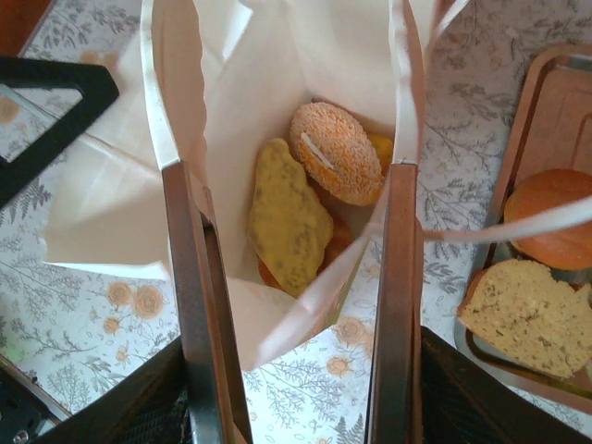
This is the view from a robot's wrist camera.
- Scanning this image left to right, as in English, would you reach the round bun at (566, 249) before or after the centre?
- After.
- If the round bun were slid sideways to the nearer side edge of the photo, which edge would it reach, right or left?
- Right.
